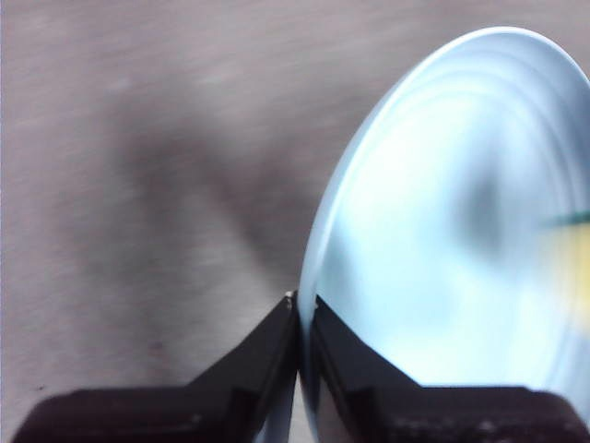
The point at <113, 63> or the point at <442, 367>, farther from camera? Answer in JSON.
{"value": "point at <113, 63>"}
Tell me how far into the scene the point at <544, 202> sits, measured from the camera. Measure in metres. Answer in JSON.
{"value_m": 0.213}
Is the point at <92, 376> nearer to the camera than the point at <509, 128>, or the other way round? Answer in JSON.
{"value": "point at <509, 128>"}
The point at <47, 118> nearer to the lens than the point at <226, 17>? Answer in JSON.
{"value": true}
